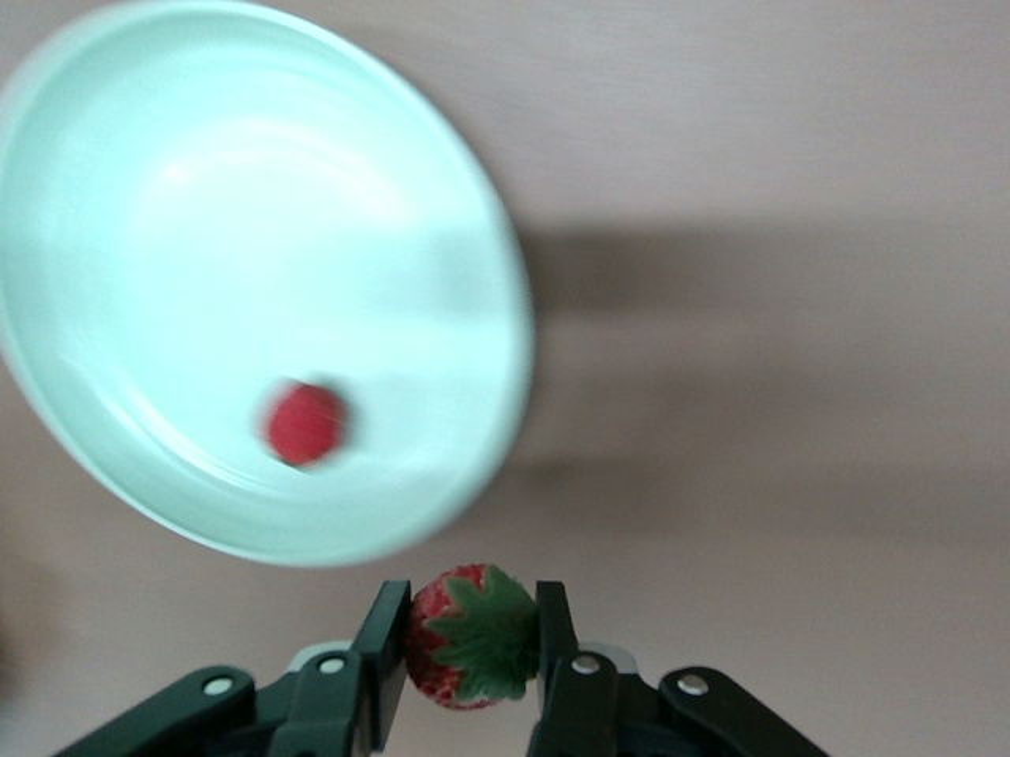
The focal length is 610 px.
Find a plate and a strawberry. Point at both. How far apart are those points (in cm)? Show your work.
Plate: pixel (188, 205), depth ≈ 21.7 cm
Strawberry: pixel (467, 634), depth ≈ 13.8 cm
Offset in the image plane ≈ 16.1 cm
Depth offset = 21.7 - 13.8 = 7.9 cm
Straight-line distance = sqrt(offset in the image plane^2 + depth offset^2) = sqrt(16.1^2 + 7.9^2) = 17.9 cm
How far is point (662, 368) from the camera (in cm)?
21.8
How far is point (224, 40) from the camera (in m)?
0.186
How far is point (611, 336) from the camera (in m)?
0.217
